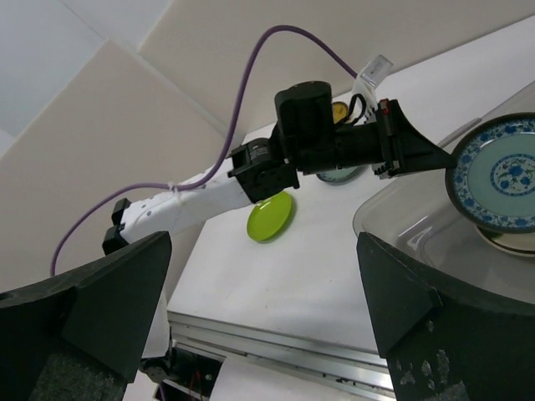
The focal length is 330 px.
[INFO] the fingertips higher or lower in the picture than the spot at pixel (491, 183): lower
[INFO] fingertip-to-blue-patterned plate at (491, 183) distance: 39 cm
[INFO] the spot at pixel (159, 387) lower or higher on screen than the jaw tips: lower
